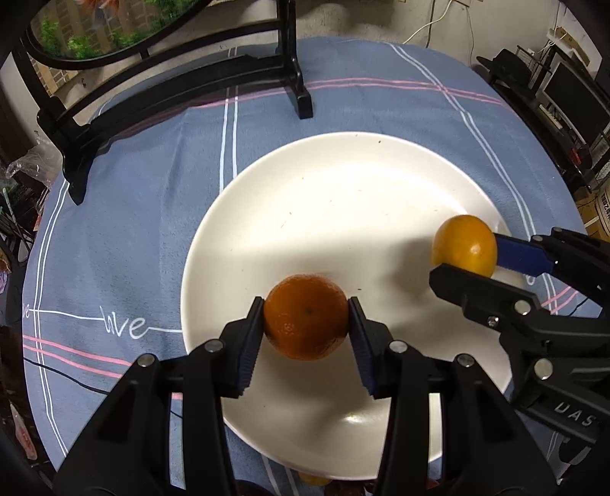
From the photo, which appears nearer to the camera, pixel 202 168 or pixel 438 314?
pixel 438 314

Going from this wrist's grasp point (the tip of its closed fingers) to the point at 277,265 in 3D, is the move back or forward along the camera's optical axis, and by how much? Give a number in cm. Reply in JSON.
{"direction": "forward", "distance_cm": 3.4}

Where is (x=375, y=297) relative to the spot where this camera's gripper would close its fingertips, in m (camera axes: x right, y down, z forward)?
(0.050, 0.004, 0.025)

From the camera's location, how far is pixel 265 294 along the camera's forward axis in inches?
6.11

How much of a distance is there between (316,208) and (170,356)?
0.529 feet

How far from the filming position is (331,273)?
163 millimetres

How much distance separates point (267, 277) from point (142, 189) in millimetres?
172

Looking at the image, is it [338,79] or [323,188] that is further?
[338,79]

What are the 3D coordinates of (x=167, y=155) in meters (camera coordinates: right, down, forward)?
(-0.156, -0.098, 0.220)

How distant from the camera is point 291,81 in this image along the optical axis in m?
0.235

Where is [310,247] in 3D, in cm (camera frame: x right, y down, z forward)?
(0.4, 0.4, 17.0)

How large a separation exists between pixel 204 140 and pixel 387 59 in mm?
324

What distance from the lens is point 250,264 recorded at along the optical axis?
0.529ft

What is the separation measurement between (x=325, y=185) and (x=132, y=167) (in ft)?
0.757

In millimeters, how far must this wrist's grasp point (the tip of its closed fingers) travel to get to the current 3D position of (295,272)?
36

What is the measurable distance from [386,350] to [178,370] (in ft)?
0.249

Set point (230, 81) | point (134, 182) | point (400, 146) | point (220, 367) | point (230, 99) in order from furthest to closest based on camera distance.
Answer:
1. point (230, 99)
2. point (230, 81)
3. point (134, 182)
4. point (400, 146)
5. point (220, 367)

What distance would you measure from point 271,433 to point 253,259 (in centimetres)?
11.9

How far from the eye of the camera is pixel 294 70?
21.8 centimetres

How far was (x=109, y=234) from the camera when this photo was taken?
181mm

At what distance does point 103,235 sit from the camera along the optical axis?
0.181 m

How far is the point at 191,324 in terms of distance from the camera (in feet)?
0.407

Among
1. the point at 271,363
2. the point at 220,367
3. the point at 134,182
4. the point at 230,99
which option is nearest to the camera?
the point at 220,367

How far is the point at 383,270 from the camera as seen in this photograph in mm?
163

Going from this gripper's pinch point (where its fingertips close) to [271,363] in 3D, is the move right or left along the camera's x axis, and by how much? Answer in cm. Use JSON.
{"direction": "left", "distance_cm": 2.2}

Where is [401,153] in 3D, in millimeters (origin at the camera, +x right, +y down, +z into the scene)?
(83, -76, 180)

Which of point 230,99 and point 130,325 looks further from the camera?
point 230,99
